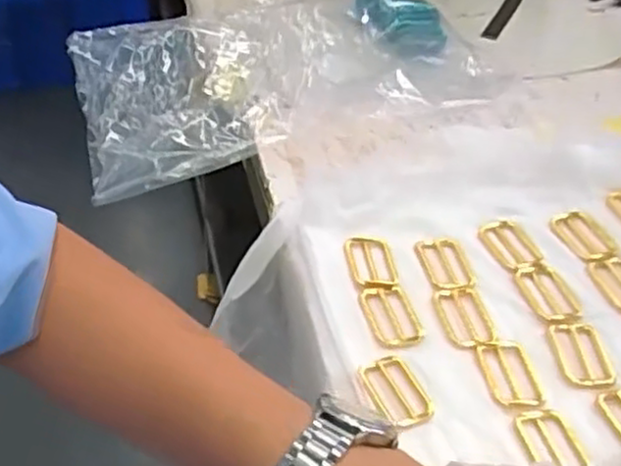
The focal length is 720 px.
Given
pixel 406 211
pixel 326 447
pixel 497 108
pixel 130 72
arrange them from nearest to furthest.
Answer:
pixel 326 447 → pixel 406 211 → pixel 497 108 → pixel 130 72

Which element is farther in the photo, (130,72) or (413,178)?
(130,72)

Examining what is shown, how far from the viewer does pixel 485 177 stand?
0.547m

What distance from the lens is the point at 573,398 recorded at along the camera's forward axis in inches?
17.27

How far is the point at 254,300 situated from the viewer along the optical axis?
1.755 feet

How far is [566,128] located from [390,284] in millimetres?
242

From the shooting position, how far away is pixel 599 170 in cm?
56.8

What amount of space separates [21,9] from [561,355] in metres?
1.755

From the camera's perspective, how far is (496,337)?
464 millimetres

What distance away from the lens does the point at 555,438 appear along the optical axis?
41.9 centimetres

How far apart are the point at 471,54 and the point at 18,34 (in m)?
1.511

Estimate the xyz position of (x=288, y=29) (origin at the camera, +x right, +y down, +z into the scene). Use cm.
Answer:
(-2.0, -18.7, 66.0)

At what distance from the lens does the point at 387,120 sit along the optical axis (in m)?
0.595

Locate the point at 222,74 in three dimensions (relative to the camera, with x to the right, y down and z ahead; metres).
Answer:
(-0.081, -0.145, 0.650)

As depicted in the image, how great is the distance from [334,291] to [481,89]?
26.0 cm

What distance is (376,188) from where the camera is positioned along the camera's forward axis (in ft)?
1.729

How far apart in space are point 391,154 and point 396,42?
156 mm

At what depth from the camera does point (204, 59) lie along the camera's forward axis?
653mm

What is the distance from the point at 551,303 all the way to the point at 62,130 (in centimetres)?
166.0

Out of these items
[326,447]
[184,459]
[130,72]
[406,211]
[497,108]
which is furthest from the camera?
[130,72]

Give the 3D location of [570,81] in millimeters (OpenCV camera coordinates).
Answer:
(237, -140, 693)

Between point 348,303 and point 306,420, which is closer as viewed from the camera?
point 306,420

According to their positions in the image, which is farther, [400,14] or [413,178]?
[400,14]
